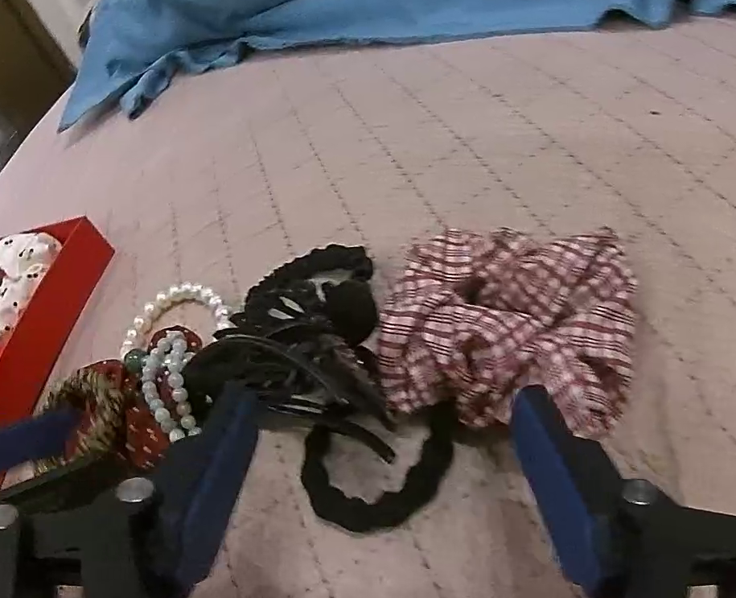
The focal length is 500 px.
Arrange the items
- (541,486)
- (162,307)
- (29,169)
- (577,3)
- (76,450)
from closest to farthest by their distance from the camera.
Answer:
(541,486)
(76,450)
(162,307)
(577,3)
(29,169)

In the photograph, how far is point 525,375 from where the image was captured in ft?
0.421

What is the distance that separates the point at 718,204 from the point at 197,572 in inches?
8.16

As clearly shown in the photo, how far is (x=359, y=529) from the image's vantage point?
143 millimetres

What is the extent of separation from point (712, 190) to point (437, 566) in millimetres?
175

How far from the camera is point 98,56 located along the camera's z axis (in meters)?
0.560

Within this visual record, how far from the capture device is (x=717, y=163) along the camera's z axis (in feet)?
0.553

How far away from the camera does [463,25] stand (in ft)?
1.039

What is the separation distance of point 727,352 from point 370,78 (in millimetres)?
283

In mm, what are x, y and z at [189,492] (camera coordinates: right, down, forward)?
(-31, 34, 79)

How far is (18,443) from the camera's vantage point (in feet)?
0.500

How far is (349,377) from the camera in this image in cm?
14.8

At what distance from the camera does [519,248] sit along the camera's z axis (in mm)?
150

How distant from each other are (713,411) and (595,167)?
12.0cm

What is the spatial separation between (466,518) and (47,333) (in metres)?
0.260

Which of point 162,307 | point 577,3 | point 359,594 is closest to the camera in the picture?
point 359,594

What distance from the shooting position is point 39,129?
2.297ft

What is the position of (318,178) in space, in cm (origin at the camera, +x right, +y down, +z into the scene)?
(-2.8, -6.7, 27.0)

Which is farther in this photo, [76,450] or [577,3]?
[577,3]

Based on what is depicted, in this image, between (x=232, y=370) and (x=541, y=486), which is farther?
(x=232, y=370)

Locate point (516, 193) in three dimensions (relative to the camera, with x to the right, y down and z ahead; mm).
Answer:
(65, -45, 205)

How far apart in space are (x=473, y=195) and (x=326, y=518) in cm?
14.8

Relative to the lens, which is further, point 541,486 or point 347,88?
point 347,88
